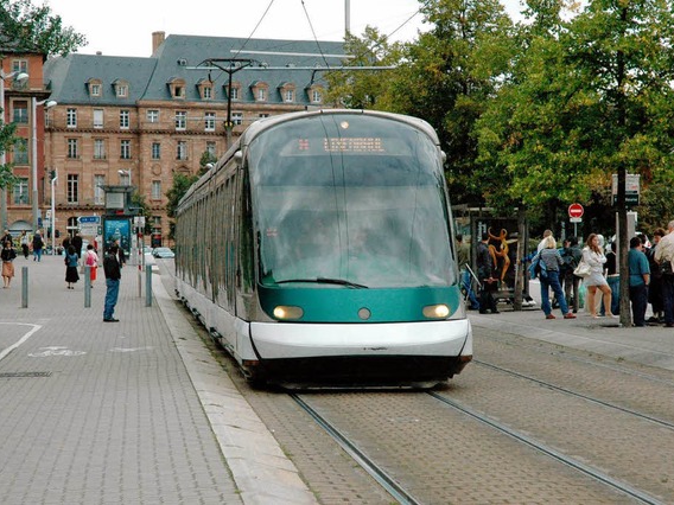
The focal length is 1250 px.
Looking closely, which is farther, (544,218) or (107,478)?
(544,218)

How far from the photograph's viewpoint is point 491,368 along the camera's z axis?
16606 millimetres

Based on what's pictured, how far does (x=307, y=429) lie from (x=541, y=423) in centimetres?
207

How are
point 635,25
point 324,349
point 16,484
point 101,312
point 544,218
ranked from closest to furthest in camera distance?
point 16,484
point 324,349
point 635,25
point 101,312
point 544,218

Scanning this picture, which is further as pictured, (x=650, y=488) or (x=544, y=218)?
(x=544, y=218)

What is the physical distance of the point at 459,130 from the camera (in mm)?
33938

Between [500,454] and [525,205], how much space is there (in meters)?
20.7

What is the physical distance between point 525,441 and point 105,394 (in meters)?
4.88

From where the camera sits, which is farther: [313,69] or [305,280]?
[313,69]

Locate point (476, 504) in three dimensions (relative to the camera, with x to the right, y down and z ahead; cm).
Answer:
(84, 151, 747)

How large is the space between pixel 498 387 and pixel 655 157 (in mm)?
8591

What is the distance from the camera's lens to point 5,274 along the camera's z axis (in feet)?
144

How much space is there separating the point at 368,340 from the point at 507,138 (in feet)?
63.0

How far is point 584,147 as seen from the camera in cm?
2227

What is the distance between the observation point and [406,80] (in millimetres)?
35170

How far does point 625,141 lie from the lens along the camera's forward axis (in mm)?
21641

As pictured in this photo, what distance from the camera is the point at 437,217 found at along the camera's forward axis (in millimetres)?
13810

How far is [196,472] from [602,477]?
2.71 m

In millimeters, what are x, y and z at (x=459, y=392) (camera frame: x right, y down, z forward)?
(1336, 1530, 13566)

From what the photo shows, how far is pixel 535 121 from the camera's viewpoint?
76.5ft

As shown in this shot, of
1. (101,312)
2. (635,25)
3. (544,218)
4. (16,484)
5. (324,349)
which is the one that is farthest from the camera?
(544,218)

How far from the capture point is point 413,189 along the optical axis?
13868 mm

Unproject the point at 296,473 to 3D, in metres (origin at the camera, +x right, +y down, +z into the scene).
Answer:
(-0.27, 1.49, 8.38)
